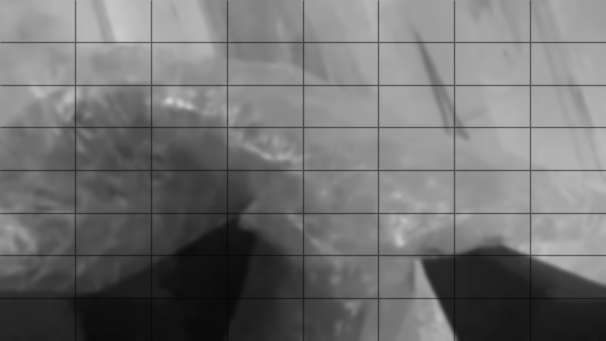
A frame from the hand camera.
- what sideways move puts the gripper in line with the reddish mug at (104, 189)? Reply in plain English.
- 8.3 cm to the left or so.
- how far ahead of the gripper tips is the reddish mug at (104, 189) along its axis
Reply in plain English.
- About 0.6 cm along the axis.
